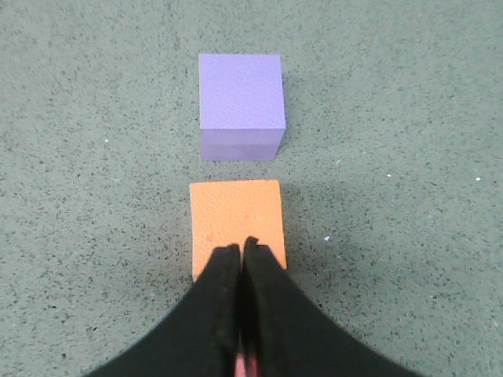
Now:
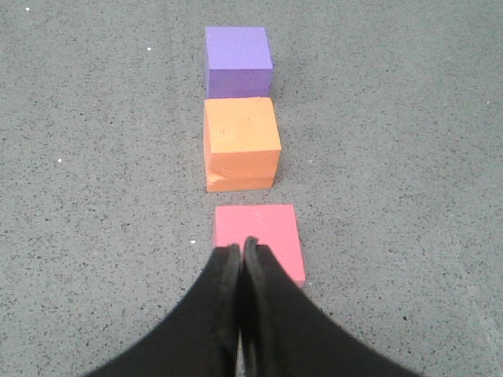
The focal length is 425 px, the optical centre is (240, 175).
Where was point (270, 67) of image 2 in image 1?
[282, 127]
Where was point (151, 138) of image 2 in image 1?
[128, 200]
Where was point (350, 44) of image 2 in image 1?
[397, 53]
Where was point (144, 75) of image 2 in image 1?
[123, 100]
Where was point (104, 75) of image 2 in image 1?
[72, 99]
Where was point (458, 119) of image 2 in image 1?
out of view
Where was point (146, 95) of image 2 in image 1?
[124, 132]
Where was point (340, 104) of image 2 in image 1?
[374, 151]
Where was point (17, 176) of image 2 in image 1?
out of view
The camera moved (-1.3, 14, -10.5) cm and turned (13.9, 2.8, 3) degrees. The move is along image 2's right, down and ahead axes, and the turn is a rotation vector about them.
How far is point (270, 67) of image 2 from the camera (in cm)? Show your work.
Match in image 1: (282, 127)
Lens distortion: small
Without the rotation = (282, 127) rotated by (-13.9, -2.8, -3) degrees = (261, 229)
Shift in y = 229 - 67 = 162 px
Pixels from centre = 229 - 175 = 54 px
Depth = (focal length * move down - pixels from centre * move ahead) / shift = (425 * 14 - 54 * (-10.5)) / 162 = (5950 - (-567)) / 162 = 6517 / 162 = 40.2 cm
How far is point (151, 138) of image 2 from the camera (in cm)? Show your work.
Match in image 1: (128, 200)
Lens distortion: small
Without the rotation = (128, 200) rotated by (-13.9, -2.8, -3) degrees = (104, 315)
Shift in y = 315 - 138 = 177 px
Pixels from centre = 315 - 175 = 140 px
Depth = (focal length * move down - pixels from centre * move ahead) / shift = (425 * 14 - 140 * (-10.5)) / 177 = (5950 - (-1470)) / 177 = 7420 / 177 = 41.9 cm
